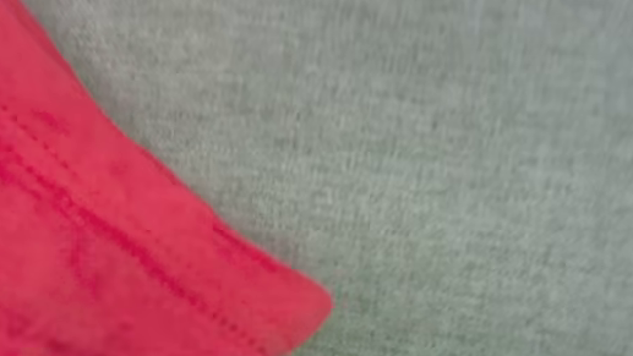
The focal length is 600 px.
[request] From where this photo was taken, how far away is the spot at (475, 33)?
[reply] 13.0 centimetres
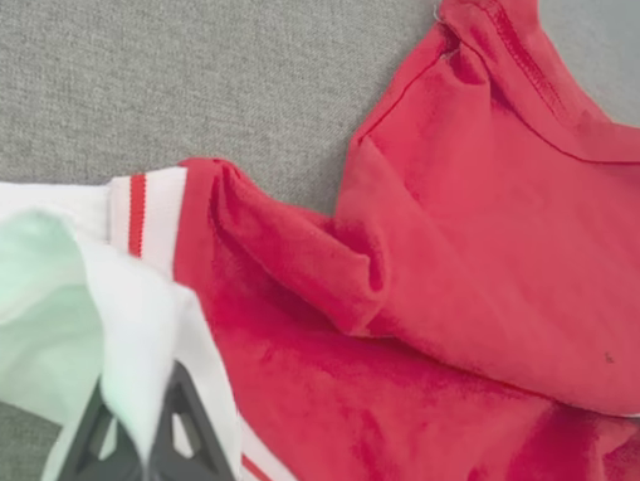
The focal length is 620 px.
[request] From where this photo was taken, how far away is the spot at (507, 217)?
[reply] 24.1 centimetres
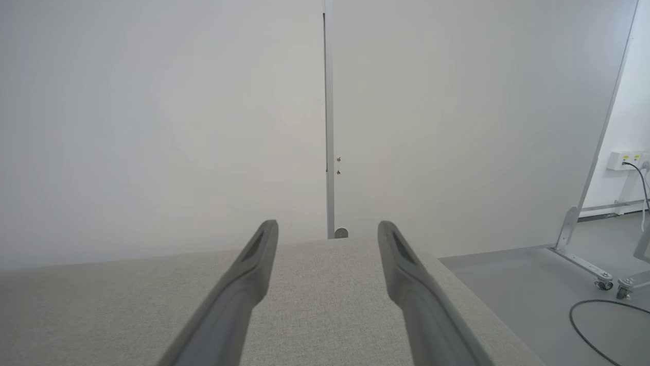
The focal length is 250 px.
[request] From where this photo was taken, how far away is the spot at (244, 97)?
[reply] 57.6 centimetres
